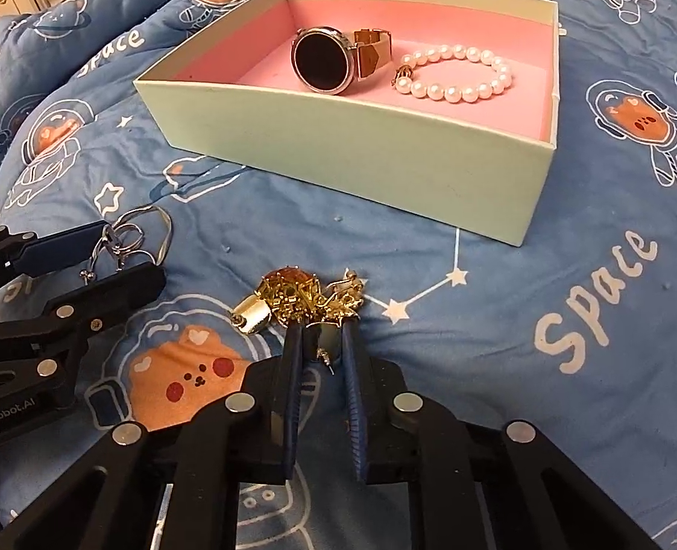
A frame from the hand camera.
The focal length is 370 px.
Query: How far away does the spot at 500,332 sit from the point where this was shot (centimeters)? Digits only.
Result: 11.5
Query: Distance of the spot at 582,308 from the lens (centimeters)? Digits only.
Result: 11.0
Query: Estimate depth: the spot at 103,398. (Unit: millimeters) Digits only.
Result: 116
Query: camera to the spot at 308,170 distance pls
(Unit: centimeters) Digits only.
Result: 15.2
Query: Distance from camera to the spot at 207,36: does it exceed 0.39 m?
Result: no
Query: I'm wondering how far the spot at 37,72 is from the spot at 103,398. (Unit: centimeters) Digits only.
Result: 30.8
